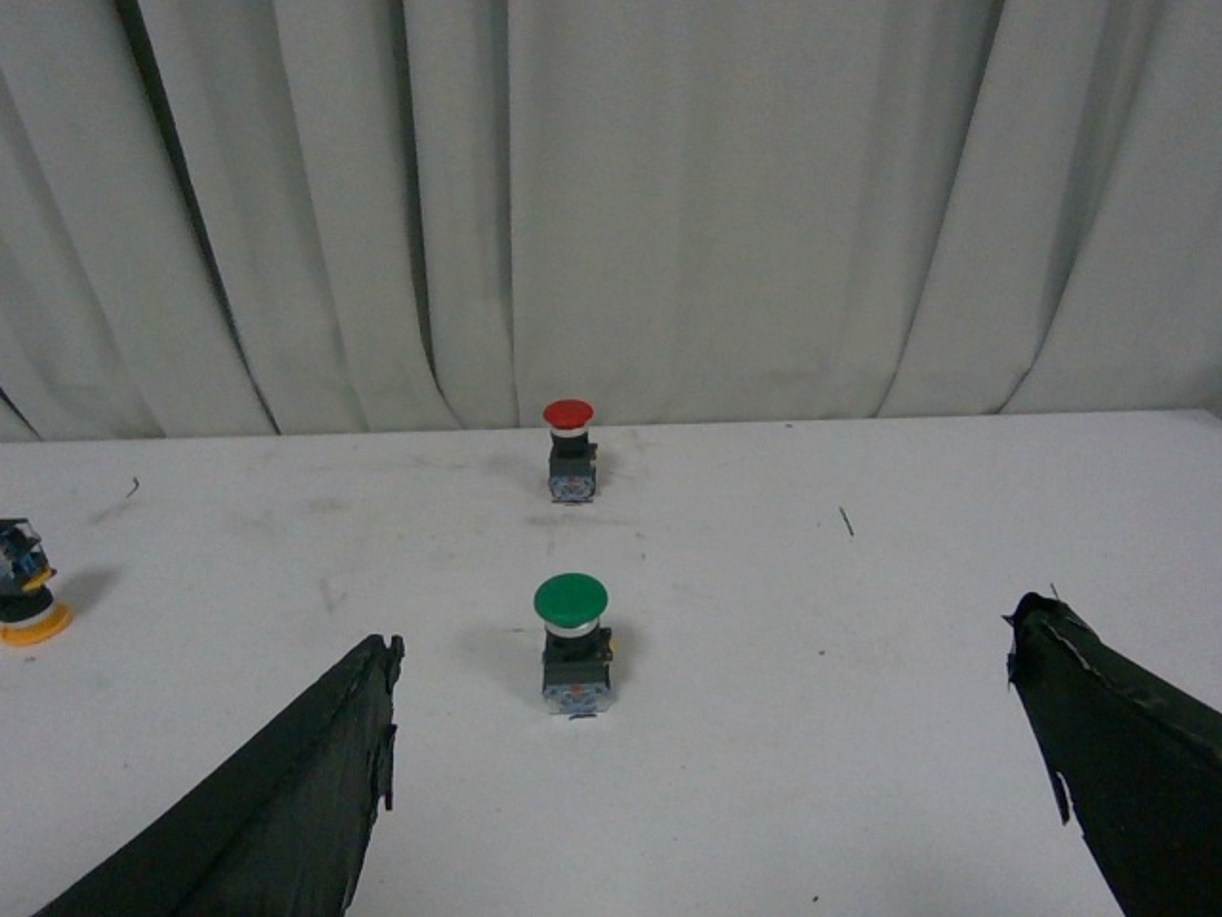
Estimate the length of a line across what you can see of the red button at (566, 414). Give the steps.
Real size ~ 3.8 cm
Opposite edges: (543, 414), (592, 414)
Apparent size = 592 - 543 = 49 px
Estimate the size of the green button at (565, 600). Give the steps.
Real size ~ 3.7 cm
Opposite edges: (535, 600), (606, 600)
Apparent size = 606 - 535 = 71 px
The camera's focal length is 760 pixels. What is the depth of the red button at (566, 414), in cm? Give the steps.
Depth = focal length * real size / apparent size = 760 * 3.8 / 49 = 58.9 cm
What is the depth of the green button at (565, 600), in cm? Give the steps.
Depth = focal length * real size / apparent size = 760 * 3.7 / 71 = 39.6 cm
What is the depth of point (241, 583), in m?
0.540
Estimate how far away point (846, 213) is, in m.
0.593
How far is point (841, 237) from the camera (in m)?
0.606
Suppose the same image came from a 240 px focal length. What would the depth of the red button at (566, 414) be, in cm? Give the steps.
Depth = focal length * real size / apparent size = 240 * 3.8 / 49 = 18.6 cm
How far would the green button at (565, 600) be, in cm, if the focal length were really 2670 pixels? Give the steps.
Depth = focal length * real size / apparent size = 2670 * 3.7 / 71 = 139.1 cm
